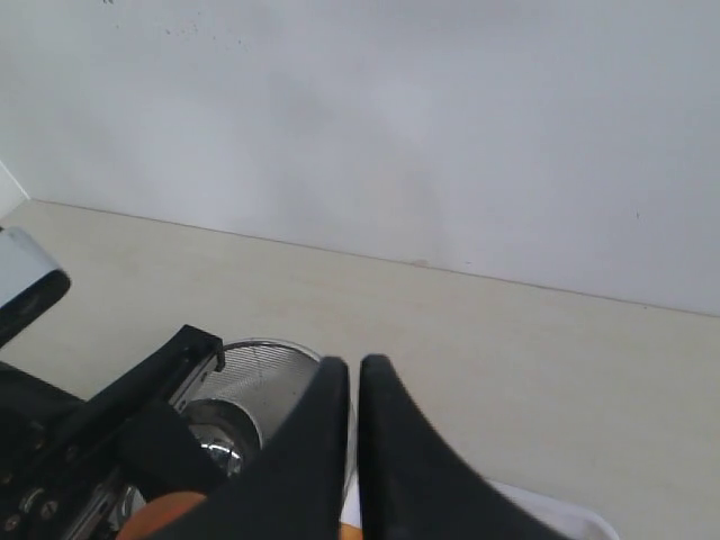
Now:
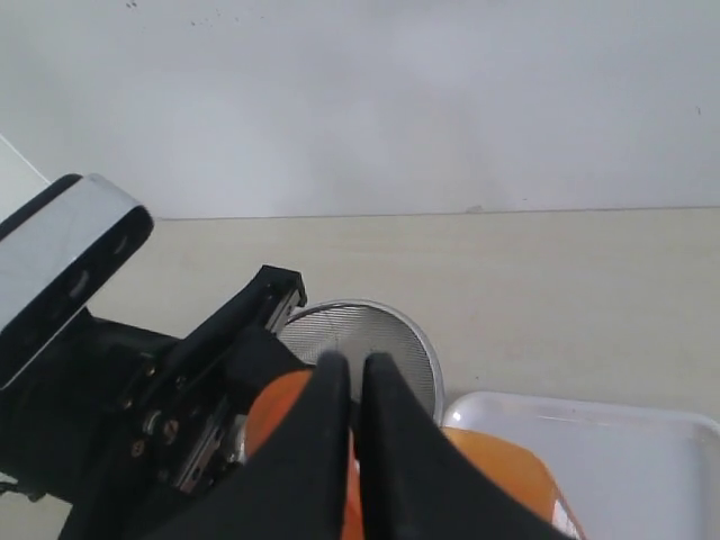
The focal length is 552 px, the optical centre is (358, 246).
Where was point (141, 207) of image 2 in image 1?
[57, 270]
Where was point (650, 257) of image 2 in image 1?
[573, 342]
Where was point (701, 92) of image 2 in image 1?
[641, 201]
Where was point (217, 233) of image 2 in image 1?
[162, 237]
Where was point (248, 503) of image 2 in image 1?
on the gripper
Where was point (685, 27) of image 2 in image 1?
[635, 140]
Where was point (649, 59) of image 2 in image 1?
[598, 161]
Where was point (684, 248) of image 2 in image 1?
[605, 339]
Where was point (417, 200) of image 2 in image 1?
[366, 244]
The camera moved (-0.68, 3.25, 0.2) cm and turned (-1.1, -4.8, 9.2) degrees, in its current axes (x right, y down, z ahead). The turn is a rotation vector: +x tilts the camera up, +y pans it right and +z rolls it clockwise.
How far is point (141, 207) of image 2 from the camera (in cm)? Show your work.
Same point in image 1: (57, 270)
Lens distortion: small
Without the rotation = (57, 270) rotated by (1.1, 4.8, -9.2) degrees = (121, 301)
Disparity in y = 301 − 207 = 94 px
Pixels from centre = 301 − 246 = 55 px
Depth = (focal length × move down − pixels from centre × move ahead) ÷ disparity = (552 × 3.25 − 55 × 0.2) ÷ 94 = (1794 − 11) ÷ 94 = 1783 ÷ 94 = 19.0 cm
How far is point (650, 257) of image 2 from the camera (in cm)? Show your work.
Same point in image 1: (573, 342)
Lens distortion: small
Without the rotation = (573, 342) rotated by (1.1, 4.8, -9.2) degrees = (640, 294)
Disparity in y = 294 − 257 = 37 px
Pixels from centre = 294 − 246 = 48 px
Depth = (focal length × move down − pixels from centre × move ahead) ÷ disparity = (552 × 3.25 − 48 × 0.2) ÷ 37 = (1794 − 9.6) ÷ 37 = 1784.4 ÷ 37 = 48.2 cm
